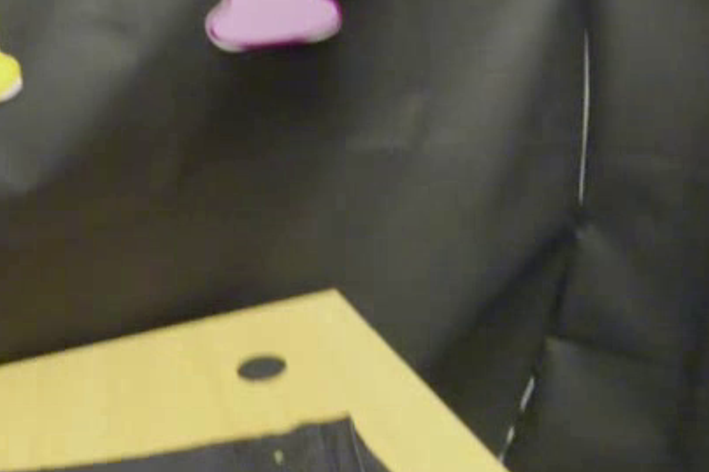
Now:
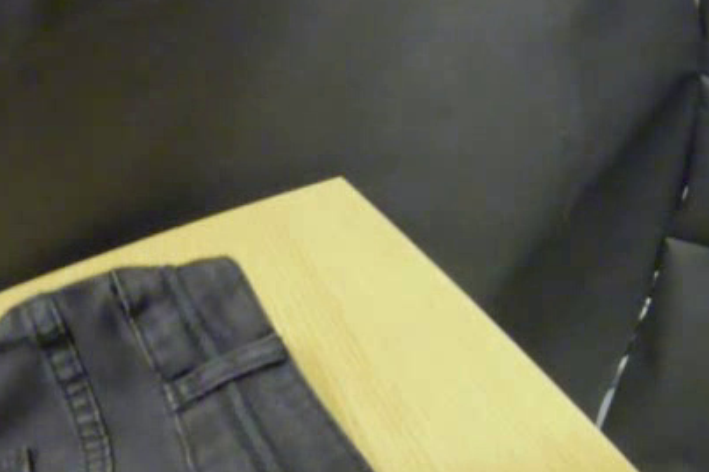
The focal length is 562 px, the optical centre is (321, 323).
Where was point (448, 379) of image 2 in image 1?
[411, 417]
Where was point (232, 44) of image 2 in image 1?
[283, 204]
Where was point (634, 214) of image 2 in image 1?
[522, 322]
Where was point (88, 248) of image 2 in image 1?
[158, 321]
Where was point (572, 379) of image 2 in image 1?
[485, 436]
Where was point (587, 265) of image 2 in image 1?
[483, 353]
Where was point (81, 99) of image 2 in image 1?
[183, 228]
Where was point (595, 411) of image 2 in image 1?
[500, 459]
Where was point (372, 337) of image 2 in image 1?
[372, 396]
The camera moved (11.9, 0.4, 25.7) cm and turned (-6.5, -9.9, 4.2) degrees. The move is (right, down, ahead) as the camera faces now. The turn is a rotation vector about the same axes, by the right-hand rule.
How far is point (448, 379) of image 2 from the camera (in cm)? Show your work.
Match in image 1: (411, 417)
Lens distortion: too large to triangulate
Estimated depth ≈ 22.3 cm
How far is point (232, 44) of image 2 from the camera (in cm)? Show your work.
Match in image 1: (283, 204)
Lens distortion: too large to triangulate
Estimated depth ≈ 37.5 cm
